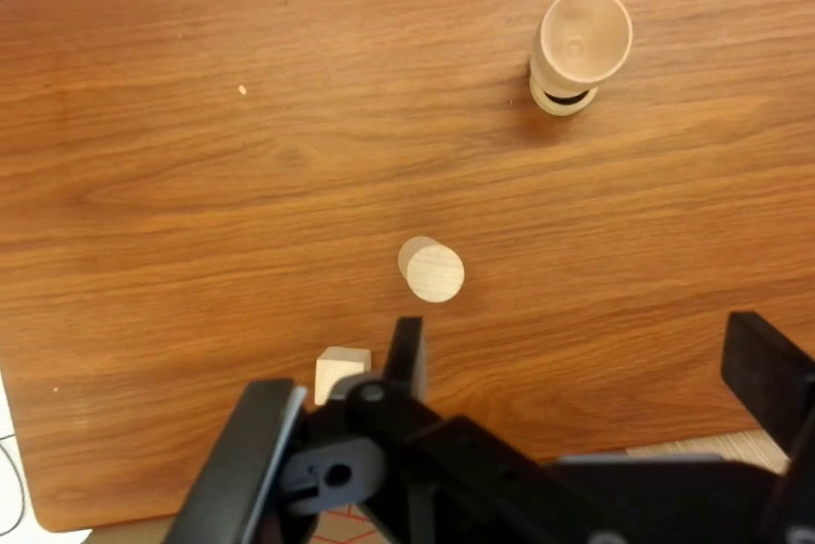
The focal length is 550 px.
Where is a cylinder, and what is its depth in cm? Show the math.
Location: (435, 273)
Edges: (416, 296), (442, 244)
Size in pixels = sqrt((442 - 416)^2 + (296 - 244)^2) = 58 px
True size: about 3.1 cm
Distance = focal length * true size / size in pixels = 550 * 3.1 / 58 = 29.4 cm
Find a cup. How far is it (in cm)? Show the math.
Location: (582, 46)
Edges: (530, 58), (626, 58)
Size in pixels = 626 - 530 = 96 px
True size: about 5.1 cm
Distance = focal length * true size / size in pixels = 550 * 5.1 / 96 = 29.2 cm
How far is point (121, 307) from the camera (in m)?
0.35
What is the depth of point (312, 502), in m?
0.11
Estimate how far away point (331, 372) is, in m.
0.33
